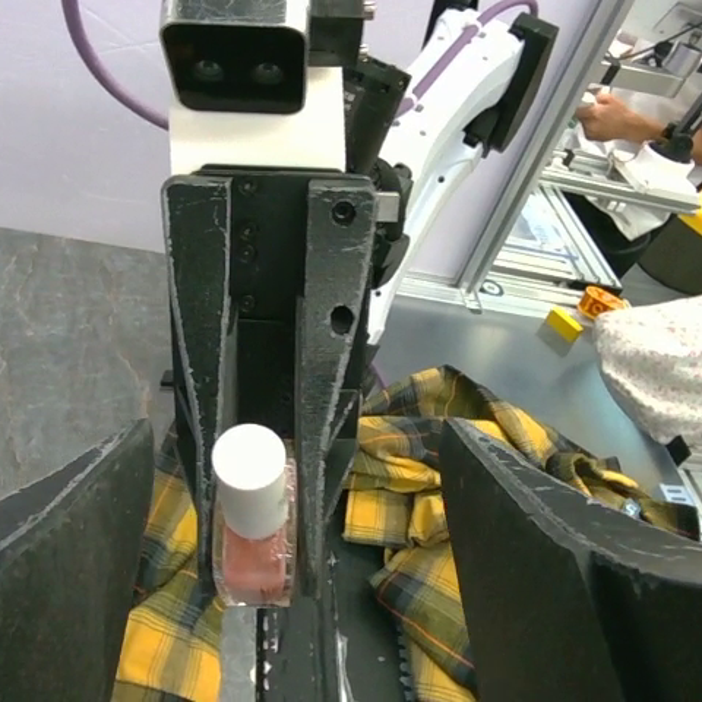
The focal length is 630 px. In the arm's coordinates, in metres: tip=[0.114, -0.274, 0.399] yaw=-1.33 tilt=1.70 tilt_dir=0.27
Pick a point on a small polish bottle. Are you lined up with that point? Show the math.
Small polish bottle: at (255, 471)
Spot straight below the gripper: (279, 491)
Error right in the image ≈ -0.009 m
Error up in the image ≈ -0.016 m, ignoring height (the point only appears above the landing spot because of the viewpoint)
Image right, in the arm's axes = (cos(yaw), sin(yaw)) = (cos(-1.33), sin(-1.33)) = (0.238, -0.971)
Image up, in the arm's axes = (-sin(yaw), cos(yaw)) = (0.971, 0.238)
Move = error right × image right + error up × image up = -0.009 × (0.238, -0.971) + (-0.016) × (0.971, 0.238) = (-0.018, 0.005) m
Target = tip + move = (0.114, -0.274) + (-0.018, 0.005) = (0.096, -0.269) m
Length of the move = √((-0.018)² + 0.005²) = 0.019 m
Lined up (within 0.02 m)? 0.019 < 0.02, so yes
